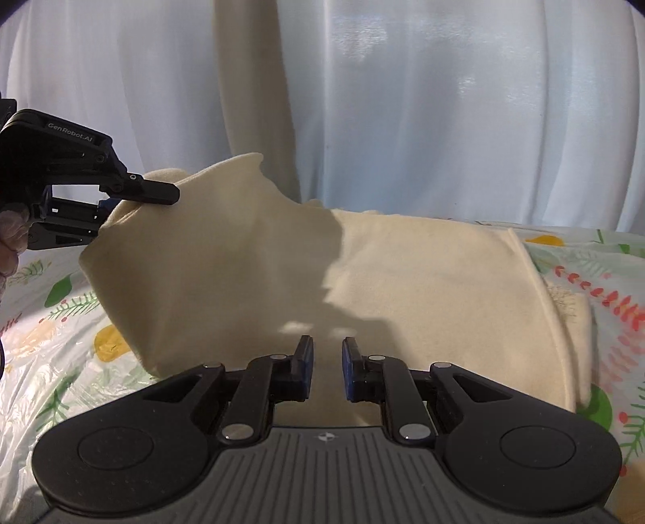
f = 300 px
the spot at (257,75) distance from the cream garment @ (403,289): 14.1 inches
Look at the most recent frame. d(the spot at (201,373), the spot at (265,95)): 16.5 inches
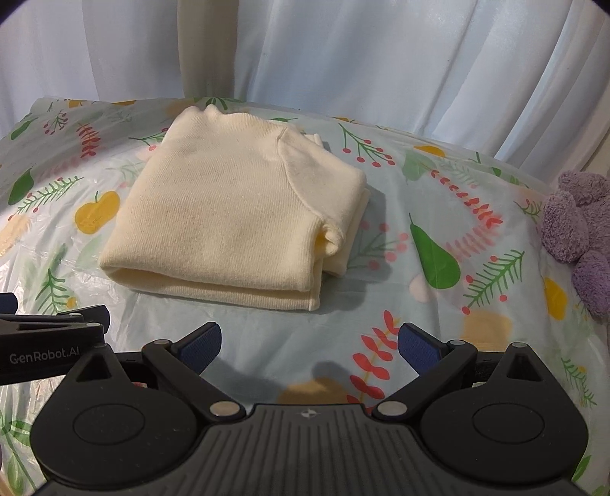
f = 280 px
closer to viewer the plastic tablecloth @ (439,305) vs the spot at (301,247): the spot at (301,247)
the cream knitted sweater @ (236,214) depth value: 8.7 inches
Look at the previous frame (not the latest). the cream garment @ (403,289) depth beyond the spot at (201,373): 6.4 inches
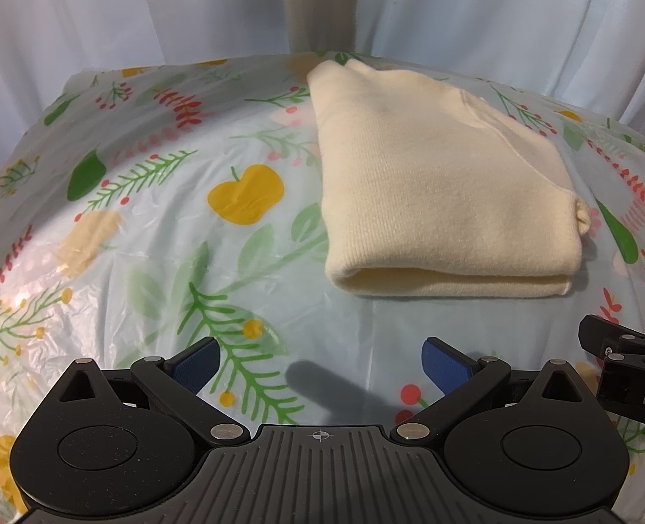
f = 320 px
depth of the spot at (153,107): 13.1 inches
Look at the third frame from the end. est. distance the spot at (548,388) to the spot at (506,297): 3.6 inches
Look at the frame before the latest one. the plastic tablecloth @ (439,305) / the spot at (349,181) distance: 6.1 inches
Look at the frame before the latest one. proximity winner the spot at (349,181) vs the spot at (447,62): the spot at (349,181)
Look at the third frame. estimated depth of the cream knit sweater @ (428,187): 7.1 inches
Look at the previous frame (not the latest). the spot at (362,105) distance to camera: 18.7 inches
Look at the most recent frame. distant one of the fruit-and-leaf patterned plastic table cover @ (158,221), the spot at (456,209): the fruit-and-leaf patterned plastic table cover @ (158,221)
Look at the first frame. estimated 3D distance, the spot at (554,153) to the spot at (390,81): 9.9 inches
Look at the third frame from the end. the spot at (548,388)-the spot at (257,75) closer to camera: the spot at (548,388)
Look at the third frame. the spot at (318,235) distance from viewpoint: 8.9 inches
